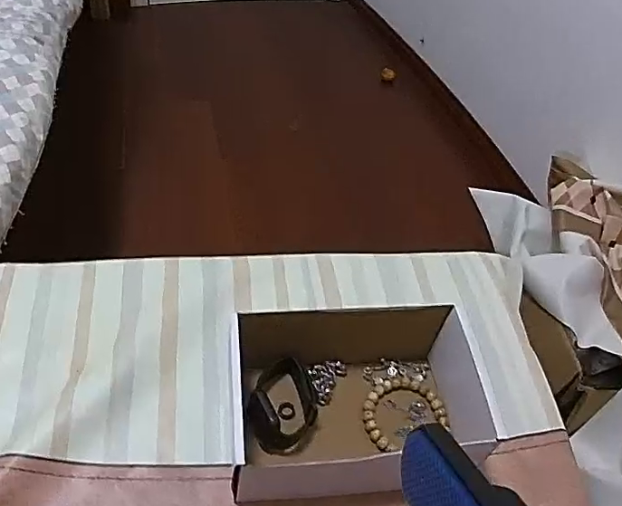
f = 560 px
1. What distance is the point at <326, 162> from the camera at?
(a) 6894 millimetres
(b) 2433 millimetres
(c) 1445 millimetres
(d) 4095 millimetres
(c) 1445 millimetres
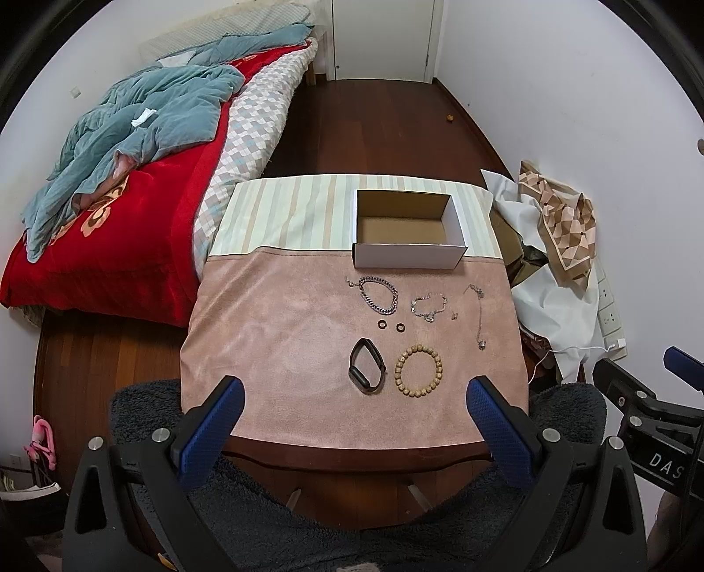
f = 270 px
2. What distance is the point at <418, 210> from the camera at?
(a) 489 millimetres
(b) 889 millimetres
(a) 489 millimetres
